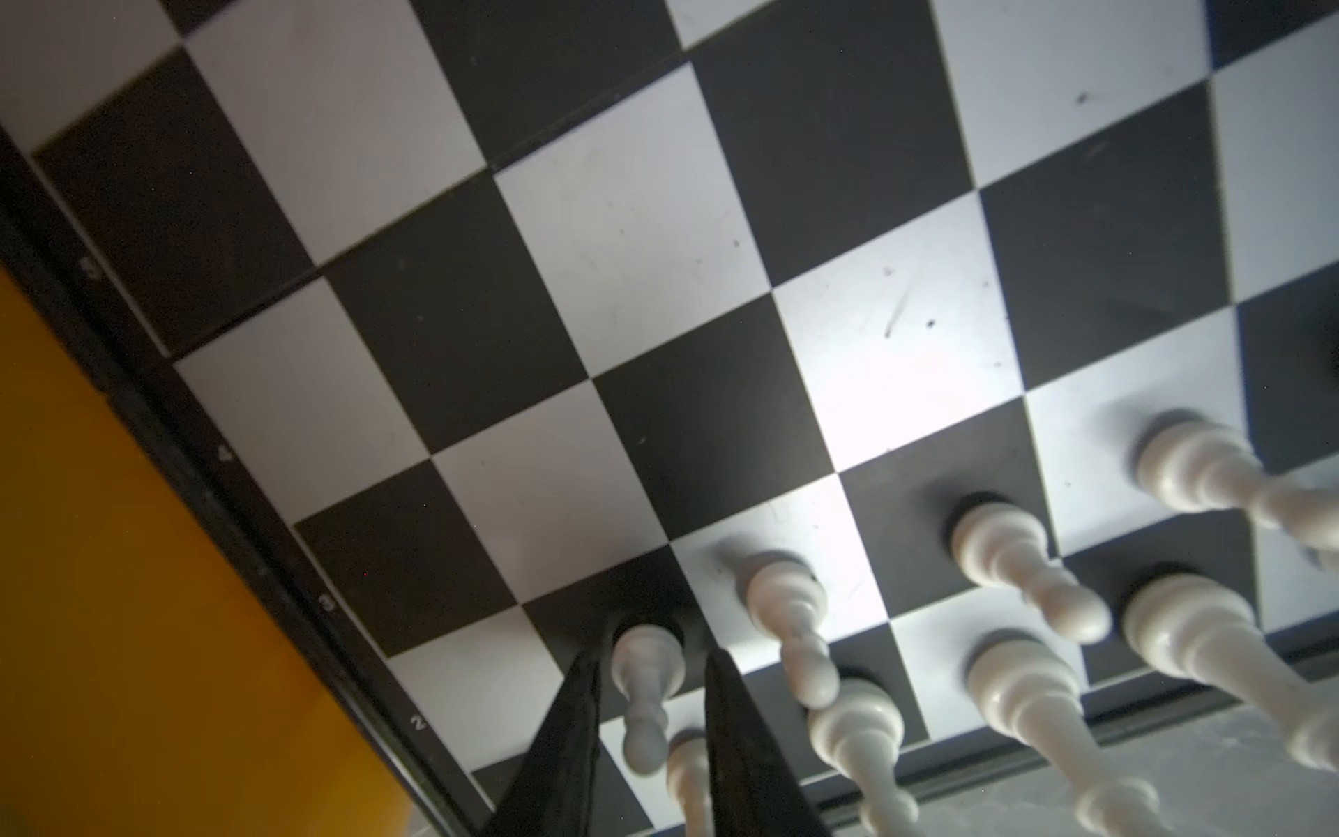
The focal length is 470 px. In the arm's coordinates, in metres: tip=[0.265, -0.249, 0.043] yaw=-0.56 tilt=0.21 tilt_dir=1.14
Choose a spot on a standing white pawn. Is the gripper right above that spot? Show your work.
Standing white pawn: pixel (647, 663)
Spot straight below the gripper: (650, 682)
Error right in the image ≈ 0.000 m
Error up in the image ≈ 0.002 m
Image right, in the arm's axes = (cos(yaw), sin(yaw)) = (cos(-0.56), sin(-0.56)) = (0.847, -0.531)
Image up, in the arm's axes = (-sin(yaw), cos(yaw)) = (0.531, 0.847)
Move = error right × image right + error up × image up = 0.000 × (0.847, -0.531) + 0.002 × (0.531, 0.847) = (0.001, 0.002) m
Target = tip + move = (0.265, -0.249) + (0.001, 0.002) = (0.266, -0.247) m
Distance to move = √(0.001² + 0.002²) = 0.002 m
Lined up (within 0.02 m)? 0.002 < 0.02, so yes
